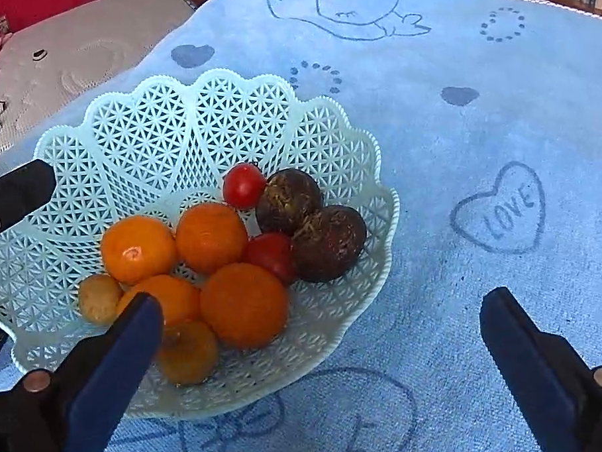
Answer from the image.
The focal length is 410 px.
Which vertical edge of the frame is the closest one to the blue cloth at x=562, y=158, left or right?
Right
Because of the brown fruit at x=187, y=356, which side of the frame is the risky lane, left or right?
Left
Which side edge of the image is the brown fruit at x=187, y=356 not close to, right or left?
Right
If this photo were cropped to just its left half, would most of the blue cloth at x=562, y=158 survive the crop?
No
